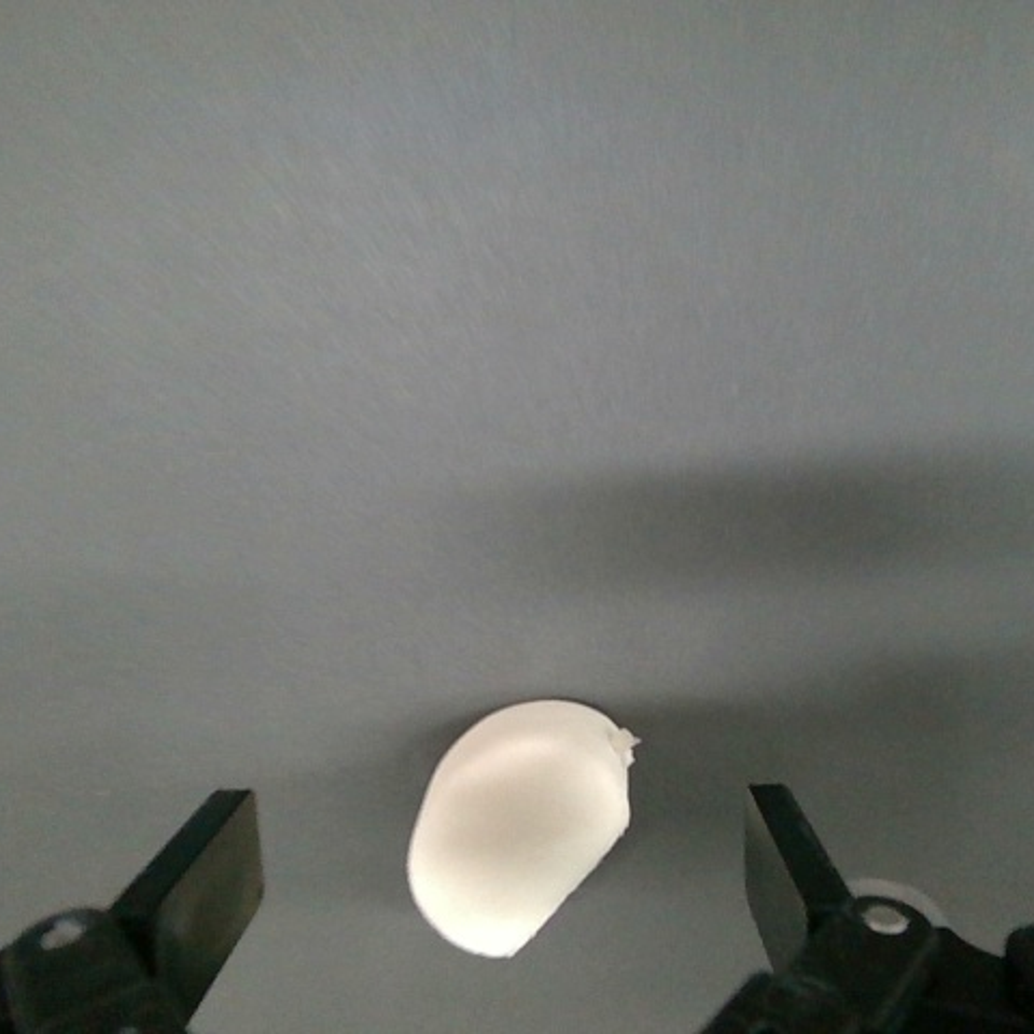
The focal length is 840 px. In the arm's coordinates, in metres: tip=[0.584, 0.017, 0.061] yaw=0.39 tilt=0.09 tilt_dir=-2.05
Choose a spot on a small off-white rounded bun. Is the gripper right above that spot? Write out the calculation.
Small off-white rounded bun: at (524, 806)
Spot straight below the gripper: (532, 734)
Gap right in the picture ≈ -0.001 m
Gap up in the picture ≈ -0.013 m
Picture right, in the arm's axes = (cos(yaw), sin(yaw)) = (cos(0.39), sin(0.39)) = (0.925, 0.380)
Picture up, in the arm's axes = (-sin(yaw), cos(yaw)) = (-0.380, 0.925)
Move = gap right * picture right + gap up * picture up = -0.001 * (0.925, 0.380) + (-0.013) * (-0.380, 0.925) = (0.004, -0.012) m
Target = tip + move = (0.584, 0.017) + (0.004, -0.012) = (0.588, 0.005) m
Length of the move = sqrt(0.004^2 + (-0.012)^2) = 0.013 m
Lined up (within 0.02 m)? 0.013 < 0.02, so yes
